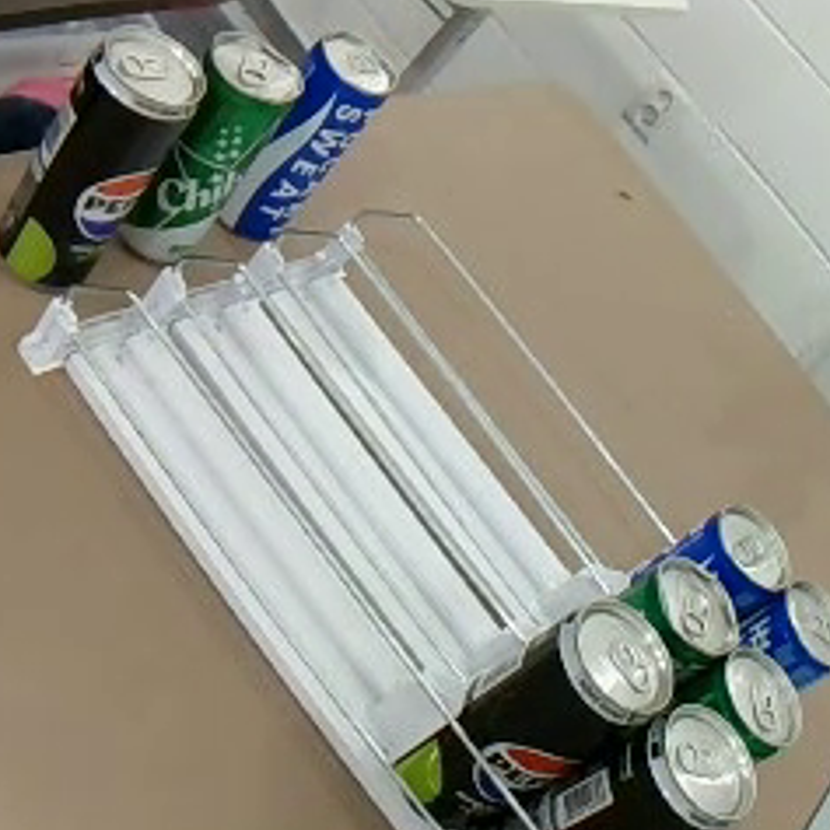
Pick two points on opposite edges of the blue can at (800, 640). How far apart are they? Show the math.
True span ~ 4.7 cm
Opposite edges: (774, 601), (824, 676)
Span in pixels = sqrt((824 - 774)**2 + (676 - 601)**2) = 90 px
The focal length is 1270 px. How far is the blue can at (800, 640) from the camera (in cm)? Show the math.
Distance from the camera = focal length * true span / span in pixels = 1270 * 4.7 / 90 = 66.3 cm
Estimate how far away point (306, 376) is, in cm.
69.9
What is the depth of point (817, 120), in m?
2.01
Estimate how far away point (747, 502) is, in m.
0.96
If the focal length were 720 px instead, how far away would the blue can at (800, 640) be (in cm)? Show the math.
Distance from the camera = focal length * true span / span in pixels = 720 * 4.7 / 90 = 37.6 cm
